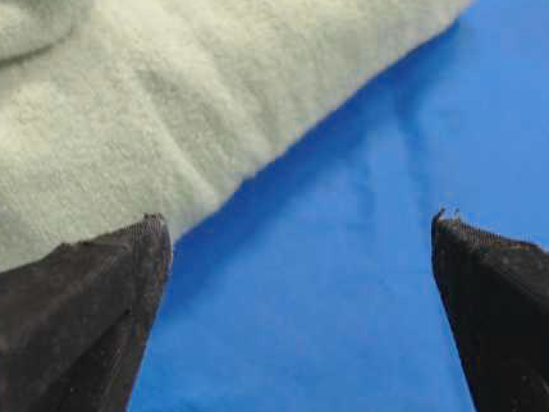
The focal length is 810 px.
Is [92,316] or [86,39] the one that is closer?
[92,316]

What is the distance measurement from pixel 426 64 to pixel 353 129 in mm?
64

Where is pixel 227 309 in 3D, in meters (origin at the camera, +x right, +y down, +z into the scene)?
(-0.020, 0.044, 0.351)

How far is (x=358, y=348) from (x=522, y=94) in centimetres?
17.7

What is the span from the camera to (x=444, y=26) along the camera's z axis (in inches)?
17.14

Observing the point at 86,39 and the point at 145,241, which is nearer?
the point at 145,241

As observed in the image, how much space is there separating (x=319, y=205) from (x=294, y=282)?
0.148 feet

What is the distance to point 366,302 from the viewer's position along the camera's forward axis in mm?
350

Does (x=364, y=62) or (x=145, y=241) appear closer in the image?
(x=145, y=241)

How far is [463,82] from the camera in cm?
43.4

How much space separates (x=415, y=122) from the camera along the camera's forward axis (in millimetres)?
415

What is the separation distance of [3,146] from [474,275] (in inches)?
10.14

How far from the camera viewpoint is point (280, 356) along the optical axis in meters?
0.335

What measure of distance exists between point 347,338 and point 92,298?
23.3 cm

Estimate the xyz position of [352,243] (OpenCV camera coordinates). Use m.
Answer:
(0.035, 0.017, 0.369)

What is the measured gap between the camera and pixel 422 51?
0.450 m

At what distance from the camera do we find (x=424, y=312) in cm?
34.6

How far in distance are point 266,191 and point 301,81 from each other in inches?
2.17

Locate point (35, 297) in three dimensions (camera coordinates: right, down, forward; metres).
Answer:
(-0.032, 0.012, 0.109)

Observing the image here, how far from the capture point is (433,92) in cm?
42.9

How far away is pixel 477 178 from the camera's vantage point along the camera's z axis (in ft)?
1.280
